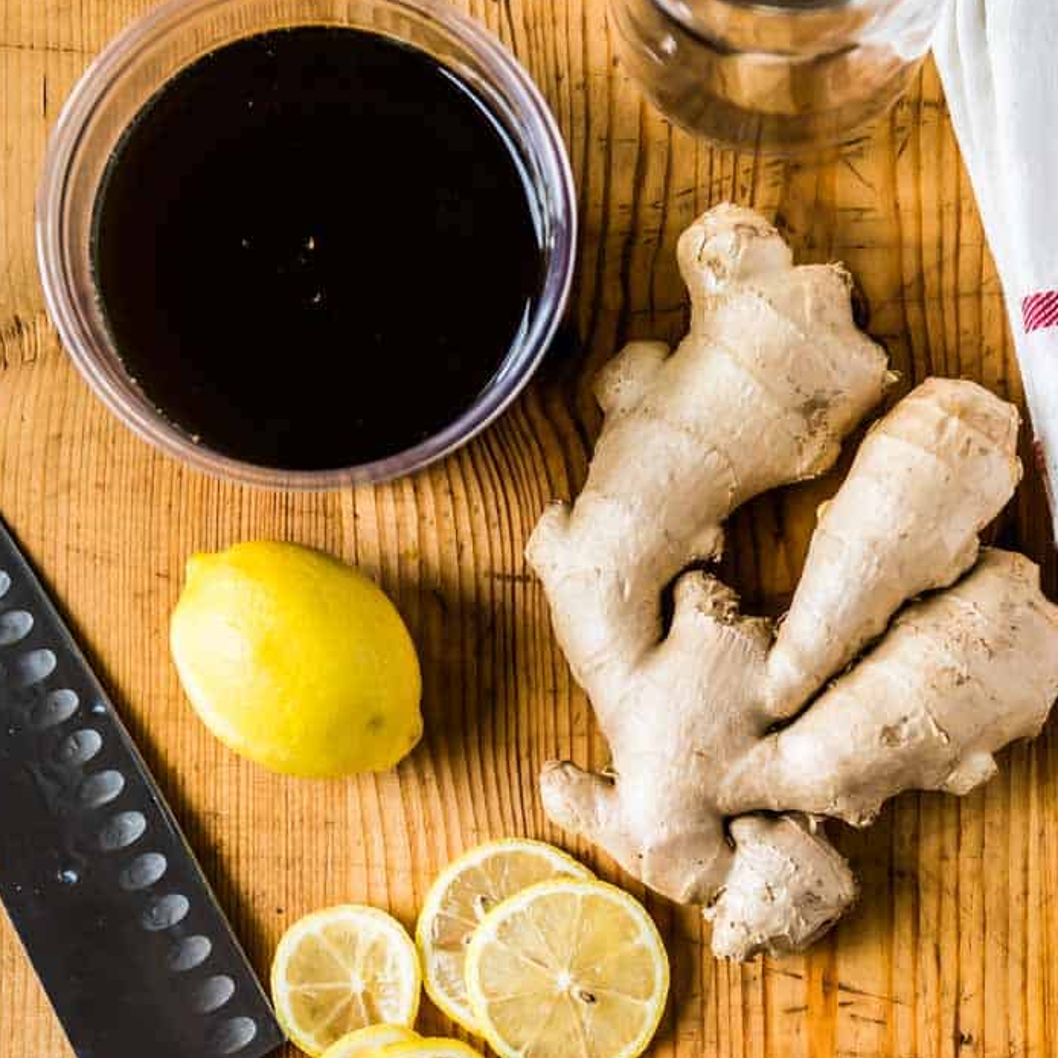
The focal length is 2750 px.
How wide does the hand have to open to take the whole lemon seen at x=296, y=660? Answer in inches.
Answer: About 2.0 in.
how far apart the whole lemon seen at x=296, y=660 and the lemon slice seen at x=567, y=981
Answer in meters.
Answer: About 0.104 m.
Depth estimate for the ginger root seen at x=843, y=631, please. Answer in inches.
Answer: About 25.5 in.
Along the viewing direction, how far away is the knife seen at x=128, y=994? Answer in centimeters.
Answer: About 65.8 cm.
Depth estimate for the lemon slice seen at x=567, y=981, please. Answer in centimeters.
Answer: About 66.0 cm.
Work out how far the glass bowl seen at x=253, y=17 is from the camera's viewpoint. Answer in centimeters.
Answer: About 67.4 cm.
